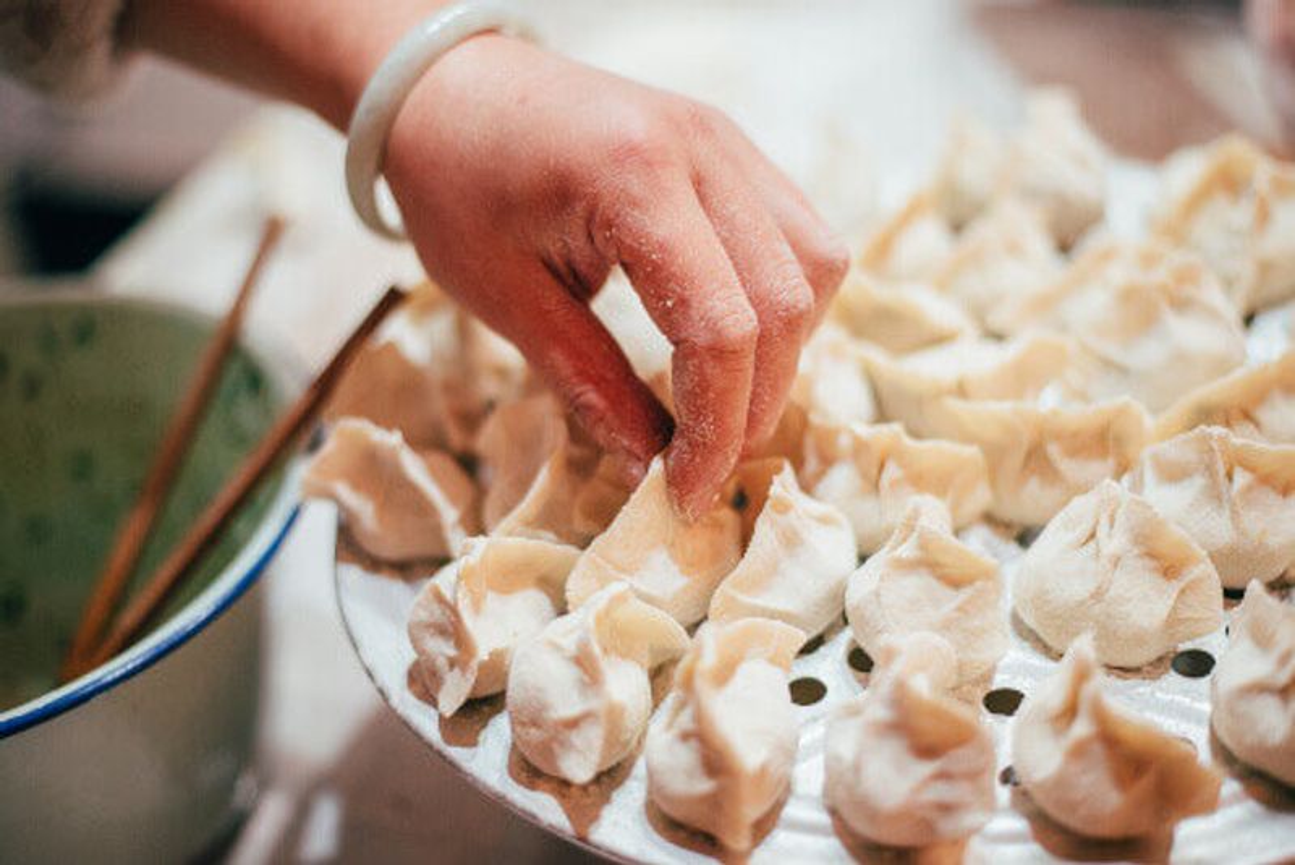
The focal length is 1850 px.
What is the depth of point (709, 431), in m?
0.467
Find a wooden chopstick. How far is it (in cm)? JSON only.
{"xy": [167, 465], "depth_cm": 57.3}
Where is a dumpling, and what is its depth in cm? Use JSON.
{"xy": [1140, 323], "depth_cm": 53.6}
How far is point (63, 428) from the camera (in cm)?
62.8
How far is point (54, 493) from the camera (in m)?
0.636
